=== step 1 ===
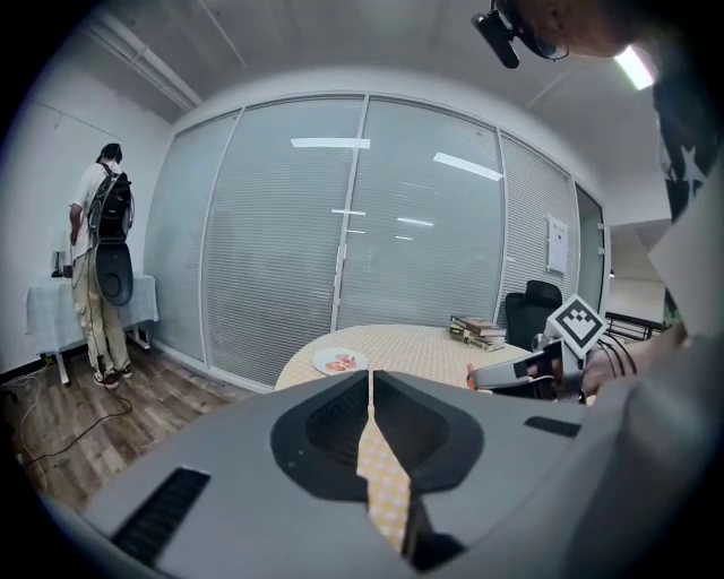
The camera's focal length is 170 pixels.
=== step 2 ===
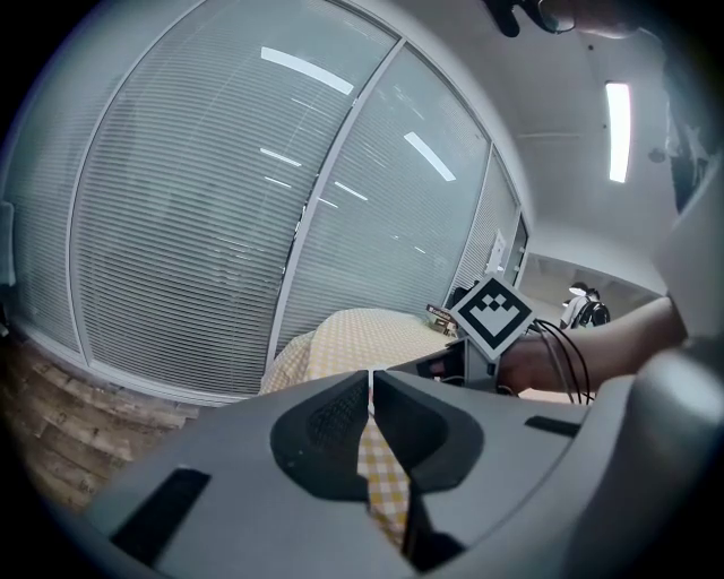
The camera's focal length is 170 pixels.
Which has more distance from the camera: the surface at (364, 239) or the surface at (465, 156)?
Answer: The surface at (465, 156)
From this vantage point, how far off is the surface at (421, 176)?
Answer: Around 82.6 cm
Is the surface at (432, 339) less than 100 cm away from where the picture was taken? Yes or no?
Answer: Yes
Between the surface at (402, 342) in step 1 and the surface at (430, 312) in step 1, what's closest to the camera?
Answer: The surface at (402, 342) in step 1
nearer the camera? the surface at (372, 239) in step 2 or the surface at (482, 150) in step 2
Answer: The surface at (372, 239) in step 2
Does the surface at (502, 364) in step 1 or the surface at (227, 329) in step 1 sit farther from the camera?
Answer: The surface at (227, 329) in step 1
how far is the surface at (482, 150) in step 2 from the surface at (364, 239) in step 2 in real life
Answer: Around 134.6 cm
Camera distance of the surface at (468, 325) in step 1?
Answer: Around 68.5 cm
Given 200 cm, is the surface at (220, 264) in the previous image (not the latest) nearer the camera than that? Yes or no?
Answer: Yes
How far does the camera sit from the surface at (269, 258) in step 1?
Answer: Around 101.4 cm
